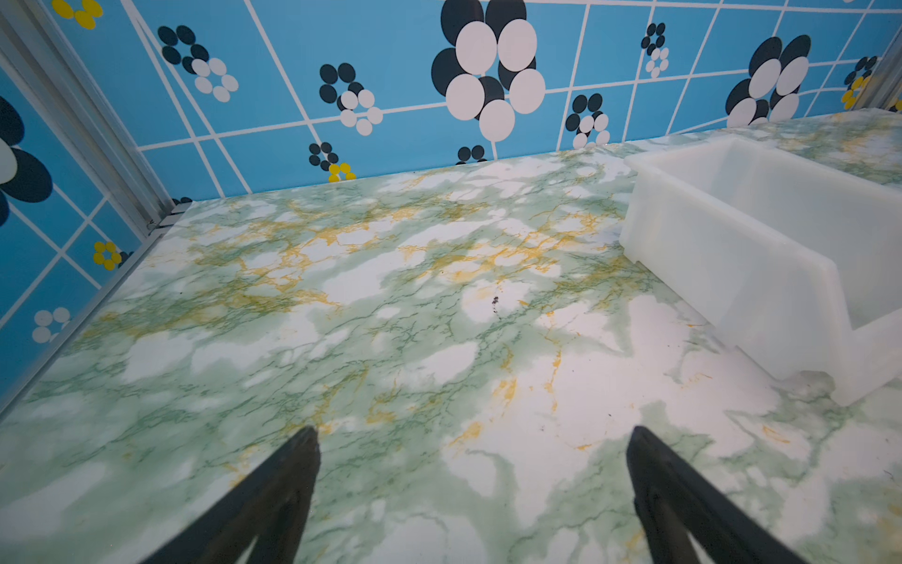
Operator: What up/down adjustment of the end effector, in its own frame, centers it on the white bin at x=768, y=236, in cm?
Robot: Up by 2.2 centimetres
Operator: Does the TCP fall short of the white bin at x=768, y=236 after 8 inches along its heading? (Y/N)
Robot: N
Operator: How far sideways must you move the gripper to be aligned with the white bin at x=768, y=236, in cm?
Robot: Right by 16.7 centimetres
